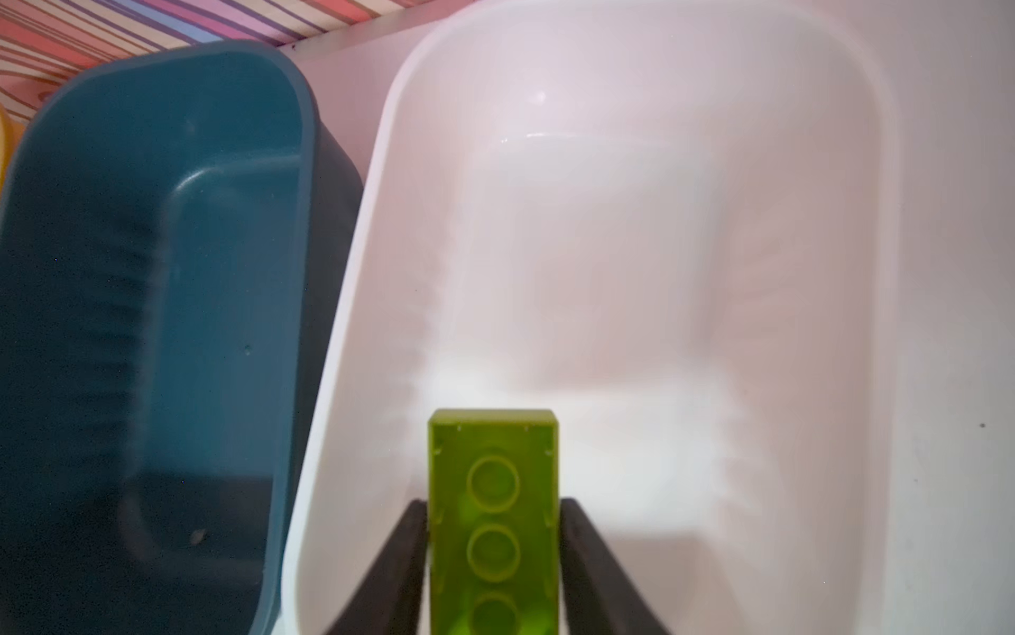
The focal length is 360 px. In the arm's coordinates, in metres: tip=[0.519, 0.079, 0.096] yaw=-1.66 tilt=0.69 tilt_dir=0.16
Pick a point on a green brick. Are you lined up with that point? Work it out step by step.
Green brick: at (495, 506)
Where the gripper would land if lowered straight down: (483, 519)
Offset right in the picture ≈ 0.005 m
Offset up in the picture ≈ 0.007 m
Picture right, in the arm's axes = (cos(yaw), sin(yaw)) = (cos(-1.66), sin(-1.66)) = (-0.089, -0.996)
Picture up, in the arm's axes = (-sin(yaw), cos(yaw)) = (0.996, -0.089)
Move = offset right × picture right + offset up × picture up = 0.005 × (-0.089, -0.996) + 0.007 × (0.996, -0.089) = (0.007, -0.006) m
New position = tip + move = (0.519, 0.079) + (0.007, -0.006) = (0.526, 0.073) m
Distance to move = √(0.007² + (-0.006)²) = 0.009 m
Lined up (within 0.02 m)? 0.009 < 0.02, so yes
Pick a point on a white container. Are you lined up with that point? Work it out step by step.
White container: at (621, 256)
Where the gripper would land if lowered straight down: (483, 519)
Offset right in the picture ≈ 0.054 m
Offset up in the picture ≈ 0.090 m
Picture right, in the arm's axes = (cos(yaw), sin(yaw)) = (cos(-1.66), sin(-1.66)) = (-0.089, -0.996)
Picture up, in the arm's axes = (-sin(yaw), cos(yaw)) = (0.996, -0.089)
Move = offset right × picture right + offset up × picture up = 0.054 × (-0.089, -0.996) + 0.090 × (0.996, -0.089) = (0.085, -0.062) m
New position = tip + move = (0.519, 0.079) + (0.085, -0.062) = (0.604, 0.017) m
Distance to move = √(0.085² + (-0.062)²) = 0.105 m
Lined up (within 0.02 m)? 0.105 ≥ 0.02, so no
